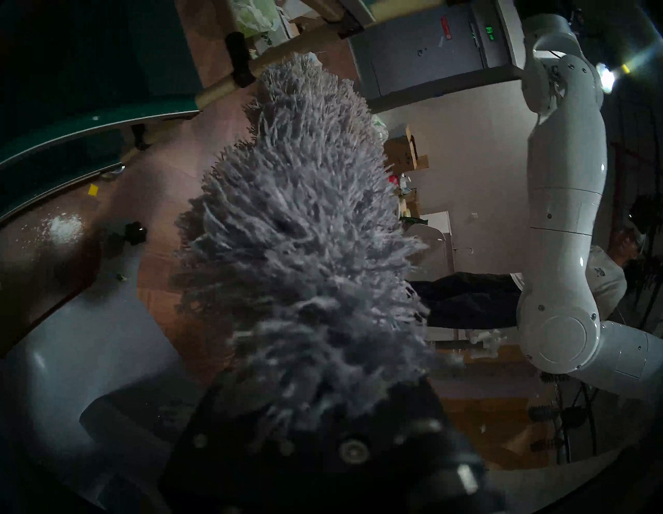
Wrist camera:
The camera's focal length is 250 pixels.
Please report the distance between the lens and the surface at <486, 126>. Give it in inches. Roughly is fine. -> around 115 in
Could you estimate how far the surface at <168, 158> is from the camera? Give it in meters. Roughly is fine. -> around 0.83 m
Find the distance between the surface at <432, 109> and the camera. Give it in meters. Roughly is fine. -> around 3.09 m
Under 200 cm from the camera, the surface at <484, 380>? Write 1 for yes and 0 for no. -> 0
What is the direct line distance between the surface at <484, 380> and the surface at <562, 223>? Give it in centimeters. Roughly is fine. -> around 492 cm
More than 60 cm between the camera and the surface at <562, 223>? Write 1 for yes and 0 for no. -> 0
